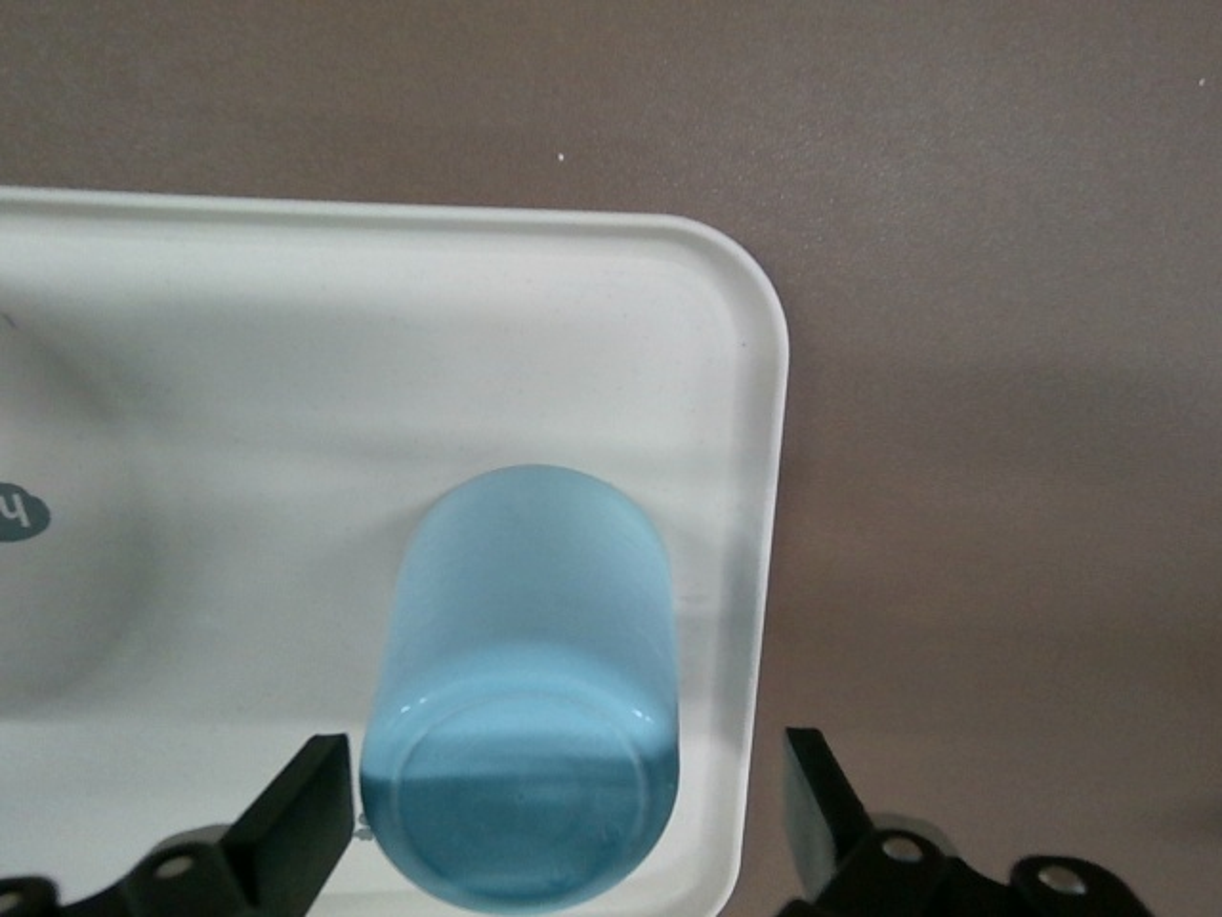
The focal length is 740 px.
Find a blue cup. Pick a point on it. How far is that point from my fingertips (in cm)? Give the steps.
Where the fingertips would meet: pixel (570, 746), depth ≈ 16.4 cm
Blue cup: pixel (520, 681), depth ≈ 11.9 cm
Ahead = object depth - fingertip depth = 11.9 - 16.4 = -4.5 cm
Right of the fingertips ≈ -0.5 cm
Down from the fingertips ≈ -2.8 cm
Total distance = sqrt(ahead^2 + right^2 + down^2) = sqrt((-4.5)^2 + (-0.5)^2 + (-2.8)^2) = 5.3 cm
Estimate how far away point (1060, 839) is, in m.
0.245
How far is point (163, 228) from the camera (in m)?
0.172
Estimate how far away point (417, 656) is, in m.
0.129
